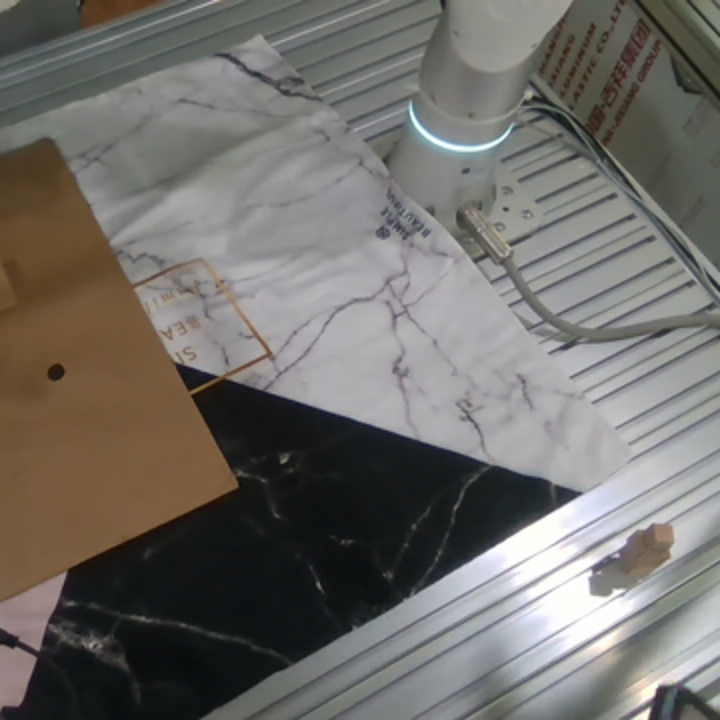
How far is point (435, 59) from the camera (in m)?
1.011
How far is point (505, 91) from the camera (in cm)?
100.2
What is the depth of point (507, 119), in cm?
105.3
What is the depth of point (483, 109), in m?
1.022
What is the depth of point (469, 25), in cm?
92.8
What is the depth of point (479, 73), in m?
0.980
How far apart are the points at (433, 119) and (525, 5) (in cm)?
19.1
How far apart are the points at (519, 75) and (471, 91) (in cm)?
5.1
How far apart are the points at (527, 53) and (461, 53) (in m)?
0.066
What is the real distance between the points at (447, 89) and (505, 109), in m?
0.072
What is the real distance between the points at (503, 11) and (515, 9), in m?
0.011
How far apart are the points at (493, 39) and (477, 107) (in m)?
0.097
